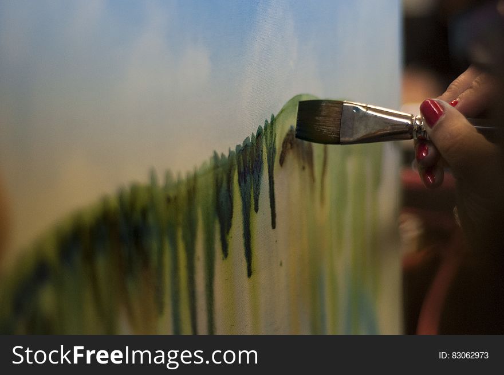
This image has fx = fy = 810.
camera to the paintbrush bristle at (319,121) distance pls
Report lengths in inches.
19.1 in

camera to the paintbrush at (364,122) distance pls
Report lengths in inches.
19.1 in

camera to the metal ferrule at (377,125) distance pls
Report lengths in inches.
19.1 in

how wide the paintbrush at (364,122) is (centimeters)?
2.2 cm

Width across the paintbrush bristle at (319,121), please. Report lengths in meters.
0.025 m

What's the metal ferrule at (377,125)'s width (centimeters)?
2.1 cm

